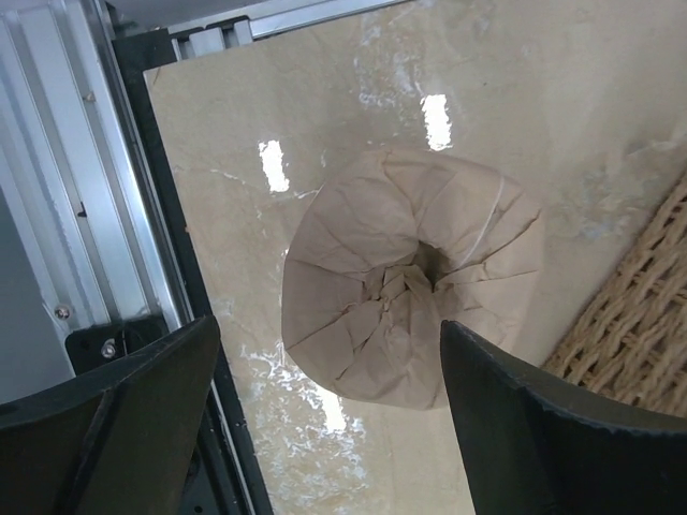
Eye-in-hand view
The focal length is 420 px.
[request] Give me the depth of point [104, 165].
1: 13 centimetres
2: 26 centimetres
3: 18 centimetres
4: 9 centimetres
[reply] 2
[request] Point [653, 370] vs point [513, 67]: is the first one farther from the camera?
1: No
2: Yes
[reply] 1
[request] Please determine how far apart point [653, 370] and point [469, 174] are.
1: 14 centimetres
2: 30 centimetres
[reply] 1
